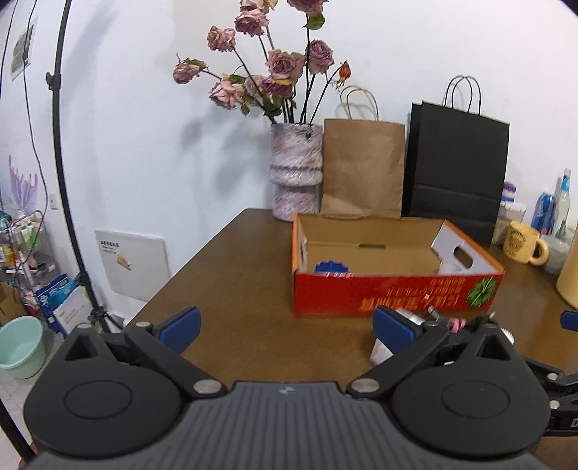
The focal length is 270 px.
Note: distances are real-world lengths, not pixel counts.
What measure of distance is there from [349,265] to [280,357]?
24.8 centimetres

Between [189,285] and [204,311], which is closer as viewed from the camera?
[204,311]

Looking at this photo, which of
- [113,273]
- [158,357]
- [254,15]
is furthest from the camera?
[113,273]

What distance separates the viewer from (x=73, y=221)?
104.2 centimetres

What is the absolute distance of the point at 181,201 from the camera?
0.87 m

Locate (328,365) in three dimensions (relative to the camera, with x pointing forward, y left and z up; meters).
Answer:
(0.279, -0.046, -0.139)

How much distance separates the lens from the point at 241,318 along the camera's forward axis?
0.35 metres

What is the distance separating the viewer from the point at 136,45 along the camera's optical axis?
659mm

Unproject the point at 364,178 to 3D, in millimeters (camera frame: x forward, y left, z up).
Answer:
(645, -192, 157)

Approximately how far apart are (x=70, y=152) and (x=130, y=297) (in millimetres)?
754

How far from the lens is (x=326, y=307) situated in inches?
13.63

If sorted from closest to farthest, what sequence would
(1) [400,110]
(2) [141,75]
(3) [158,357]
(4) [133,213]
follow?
(3) [158,357]
(1) [400,110]
(2) [141,75]
(4) [133,213]

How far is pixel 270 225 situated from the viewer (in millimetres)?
667

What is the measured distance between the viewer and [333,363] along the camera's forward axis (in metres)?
0.28

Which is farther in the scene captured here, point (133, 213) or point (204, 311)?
point (133, 213)

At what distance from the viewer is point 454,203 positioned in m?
0.57

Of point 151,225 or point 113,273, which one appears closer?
point 151,225

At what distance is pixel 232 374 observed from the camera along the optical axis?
26.4 cm

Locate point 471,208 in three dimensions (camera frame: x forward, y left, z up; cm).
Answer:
(56.1, -46.3, 8.4)

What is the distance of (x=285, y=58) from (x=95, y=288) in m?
1.42

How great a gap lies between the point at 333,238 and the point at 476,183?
1.300ft

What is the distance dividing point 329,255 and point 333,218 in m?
0.07

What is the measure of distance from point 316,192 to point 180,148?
46.4cm
